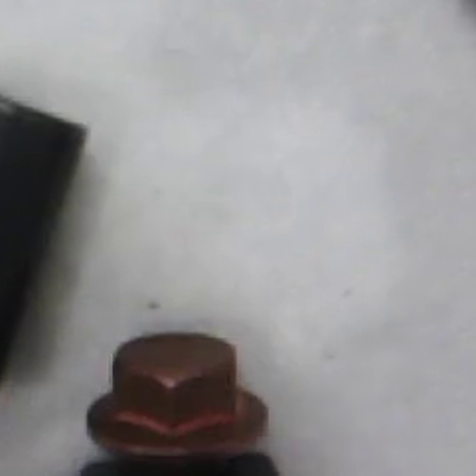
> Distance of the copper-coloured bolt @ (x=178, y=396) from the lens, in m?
0.100 meters
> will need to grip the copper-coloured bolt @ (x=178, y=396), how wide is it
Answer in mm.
17 millimeters
